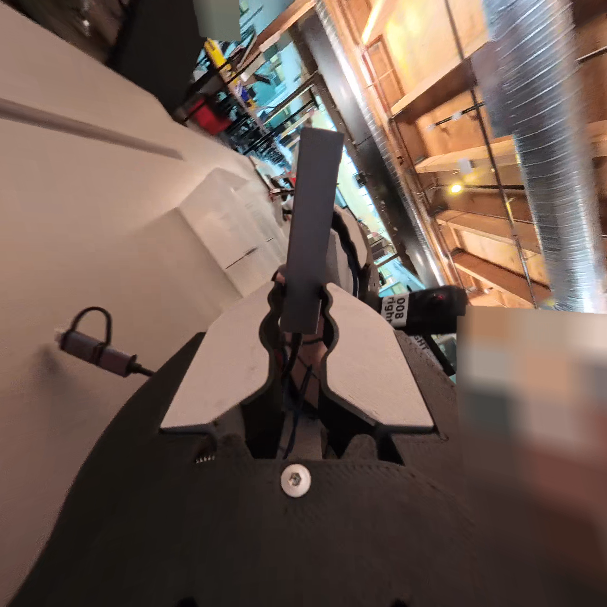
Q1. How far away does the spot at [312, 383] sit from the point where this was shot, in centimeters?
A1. Roughly 39.4 cm.

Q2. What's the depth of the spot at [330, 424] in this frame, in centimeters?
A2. Roughly 7.4 cm.

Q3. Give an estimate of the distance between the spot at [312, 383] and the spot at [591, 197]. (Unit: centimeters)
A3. Roughly 304.6 cm.

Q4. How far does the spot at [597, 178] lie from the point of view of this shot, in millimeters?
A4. Roughly 2566 mm.

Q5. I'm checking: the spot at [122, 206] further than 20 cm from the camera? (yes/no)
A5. Yes.

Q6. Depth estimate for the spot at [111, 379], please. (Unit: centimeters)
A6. Roughly 20.1 cm.

